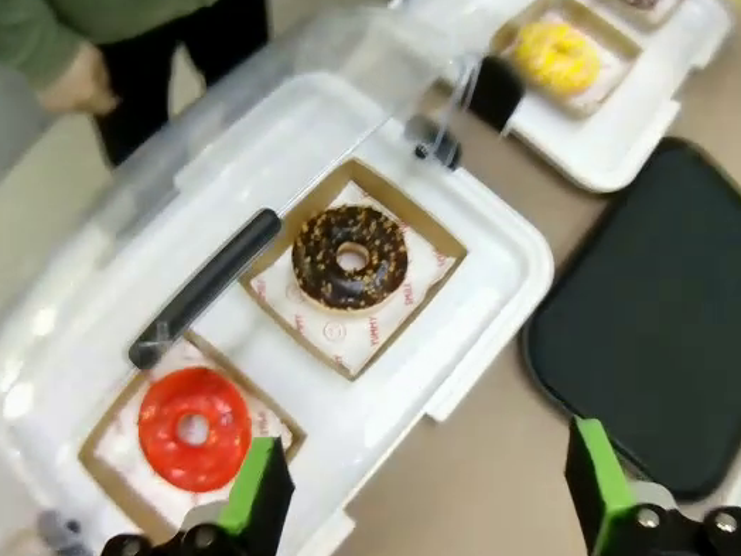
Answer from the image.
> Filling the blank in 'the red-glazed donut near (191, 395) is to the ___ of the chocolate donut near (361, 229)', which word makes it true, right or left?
left
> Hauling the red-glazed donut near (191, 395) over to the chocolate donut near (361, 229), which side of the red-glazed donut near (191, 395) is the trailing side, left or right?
left
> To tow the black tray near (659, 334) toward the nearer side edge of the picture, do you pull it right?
yes
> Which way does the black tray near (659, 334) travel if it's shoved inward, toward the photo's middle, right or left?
left
